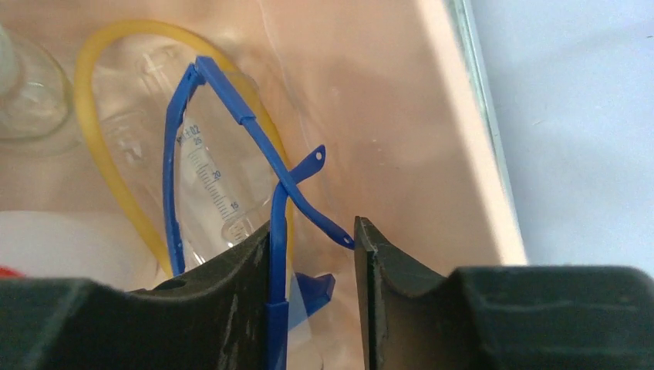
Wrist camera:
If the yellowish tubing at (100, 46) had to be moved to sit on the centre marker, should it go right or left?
right

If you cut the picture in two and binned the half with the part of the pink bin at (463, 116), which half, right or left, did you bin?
right

